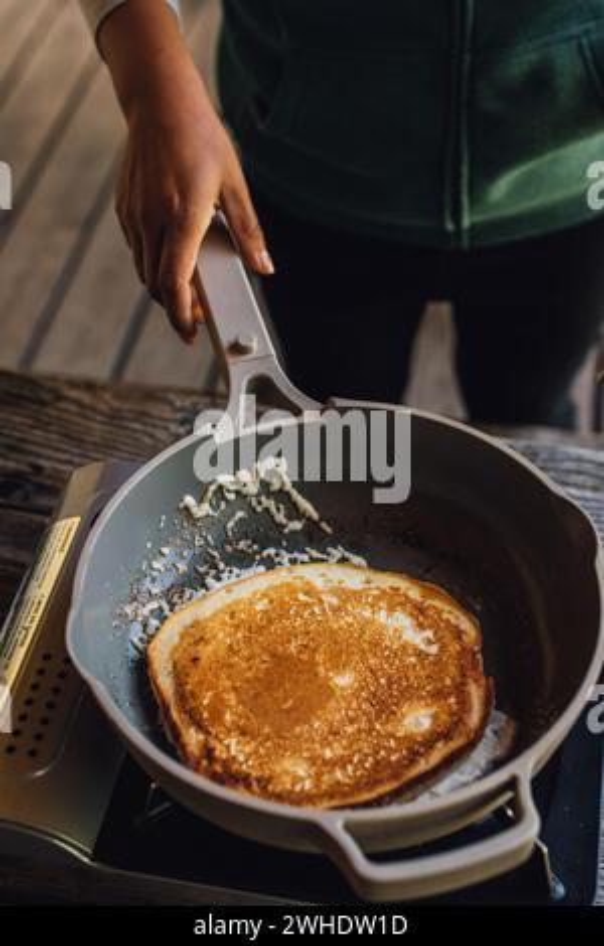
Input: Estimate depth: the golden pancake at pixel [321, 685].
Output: 83.2 centimetres.
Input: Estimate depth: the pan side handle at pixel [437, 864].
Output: 69.6 centimetres.
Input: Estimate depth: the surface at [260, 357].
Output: 88.8 centimetres.
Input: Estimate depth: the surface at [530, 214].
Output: 103.9 centimetres.
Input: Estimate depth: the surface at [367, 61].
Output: 98.9 centimetres.
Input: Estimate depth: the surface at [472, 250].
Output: 106.1 centimetres.
